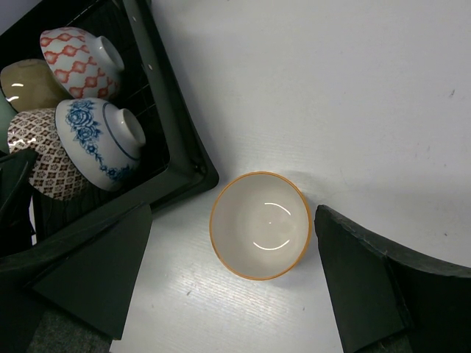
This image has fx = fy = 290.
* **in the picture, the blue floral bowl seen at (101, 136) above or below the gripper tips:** above
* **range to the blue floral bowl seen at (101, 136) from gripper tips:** 0.216 m
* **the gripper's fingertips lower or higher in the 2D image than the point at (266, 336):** higher
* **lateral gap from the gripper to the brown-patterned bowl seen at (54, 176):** left: 0.199 m
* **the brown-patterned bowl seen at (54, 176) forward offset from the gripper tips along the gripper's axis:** 0.115 m
